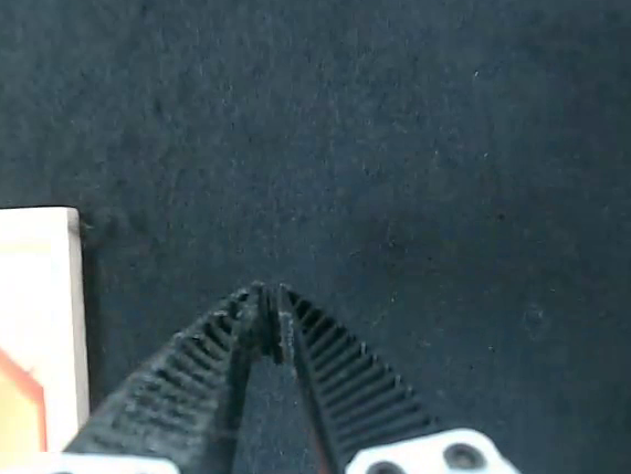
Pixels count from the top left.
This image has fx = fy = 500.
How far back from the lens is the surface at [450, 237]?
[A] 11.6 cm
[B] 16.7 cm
B
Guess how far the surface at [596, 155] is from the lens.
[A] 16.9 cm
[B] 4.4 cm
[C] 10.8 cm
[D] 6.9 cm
A
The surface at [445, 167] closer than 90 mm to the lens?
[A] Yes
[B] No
B
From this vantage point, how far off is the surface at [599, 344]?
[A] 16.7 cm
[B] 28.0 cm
A
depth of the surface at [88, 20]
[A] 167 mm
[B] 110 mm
A
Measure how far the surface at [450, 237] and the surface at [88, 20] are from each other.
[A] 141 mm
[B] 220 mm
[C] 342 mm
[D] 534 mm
A
